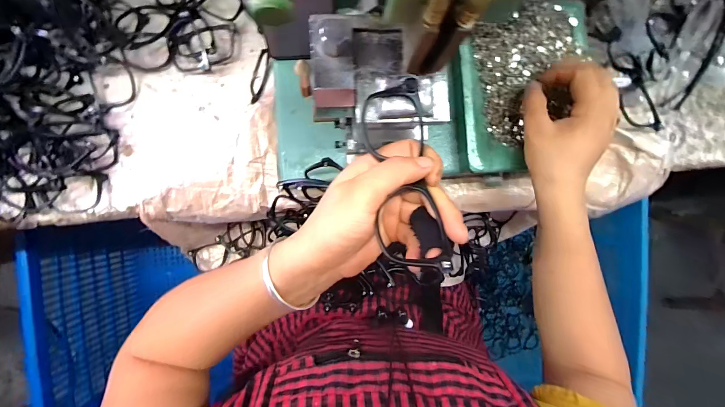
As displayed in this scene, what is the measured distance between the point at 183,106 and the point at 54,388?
866 millimetres

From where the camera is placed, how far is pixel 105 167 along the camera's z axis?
1.460 ft

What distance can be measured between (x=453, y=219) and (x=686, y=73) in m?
0.573

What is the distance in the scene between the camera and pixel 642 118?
520 mm

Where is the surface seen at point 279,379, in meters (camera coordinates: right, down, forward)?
(-0.073, 0.154, 0.301)

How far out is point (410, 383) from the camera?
0.948 ft

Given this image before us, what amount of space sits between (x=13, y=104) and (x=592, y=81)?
63.0cm

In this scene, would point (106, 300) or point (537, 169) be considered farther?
point (106, 300)

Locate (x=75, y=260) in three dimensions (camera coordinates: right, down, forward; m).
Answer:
(-0.791, 0.156, 0.949)

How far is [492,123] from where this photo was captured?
0.400m

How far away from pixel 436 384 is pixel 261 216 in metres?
0.292

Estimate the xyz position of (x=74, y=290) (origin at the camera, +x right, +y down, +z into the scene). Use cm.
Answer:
(-78.7, 23.8, 94.1)

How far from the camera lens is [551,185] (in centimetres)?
34.6

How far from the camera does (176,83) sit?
450 mm

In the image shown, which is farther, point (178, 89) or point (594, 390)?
point (178, 89)

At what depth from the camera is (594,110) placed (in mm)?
329

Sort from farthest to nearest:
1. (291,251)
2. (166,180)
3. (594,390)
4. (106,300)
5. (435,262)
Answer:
(106,300), (166,180), (594,390), (291,251), (435,262)

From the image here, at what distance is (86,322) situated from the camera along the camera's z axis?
38.58 inches

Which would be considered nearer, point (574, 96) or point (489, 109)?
point (574, 96)

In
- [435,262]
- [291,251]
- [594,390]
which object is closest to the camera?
[435,262]

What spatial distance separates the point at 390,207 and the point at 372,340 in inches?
5.93

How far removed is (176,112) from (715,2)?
2.550ft

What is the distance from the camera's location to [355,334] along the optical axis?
0.359 m
